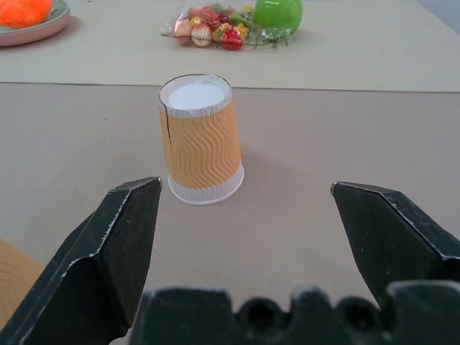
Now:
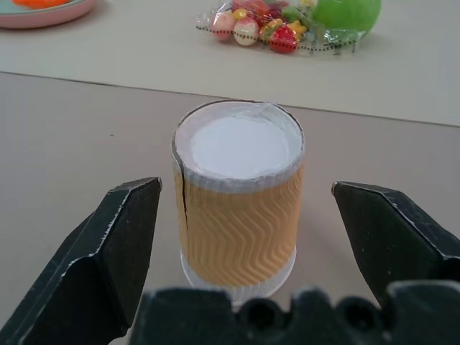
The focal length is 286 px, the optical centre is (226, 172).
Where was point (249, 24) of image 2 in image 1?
[203, 29]
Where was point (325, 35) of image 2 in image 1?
[262, 33]
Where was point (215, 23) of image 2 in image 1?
[176, 30]
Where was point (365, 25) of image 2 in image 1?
[292, 23]
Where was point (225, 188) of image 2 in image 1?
[189, 115]
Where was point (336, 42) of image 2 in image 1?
[271, 38]
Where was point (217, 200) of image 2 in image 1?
[186, 124]
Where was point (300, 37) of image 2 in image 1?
[244, 36]
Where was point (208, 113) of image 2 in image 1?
[176, 81]
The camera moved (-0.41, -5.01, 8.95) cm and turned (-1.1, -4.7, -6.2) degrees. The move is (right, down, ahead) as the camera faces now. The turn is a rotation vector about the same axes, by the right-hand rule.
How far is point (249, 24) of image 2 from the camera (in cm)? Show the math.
Match in image 1: (203, 29)
Lens distortion: small
Corrected for the turn = (203, 29) rotated by (1.1, 4.7, 6.2) degrees = (242, 22)
Parallax in x = 242 - 249 = -7 px, too small to triangulate
Estimated depth ≈ 36.6 cm
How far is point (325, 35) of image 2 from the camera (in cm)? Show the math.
Match in image 1: (262, 33)
Lens distortion: small
Corrected for the turn = (262, 33) rotated by (1.1, 4.7, 6.2) degrees = (302, 30)
Parallax in x = 302 - 325 = -23 px
Pixels from centre = 302 - 226 = 76 px
Depth = (focal length × move right - pixels from centre × move ahead) / parallax = (286 × (-0.41) - 76 × 8.95) / (-23) = (-117.26 - 680.2) / (-23) = -797.46 / (-23) = 34.7 cm
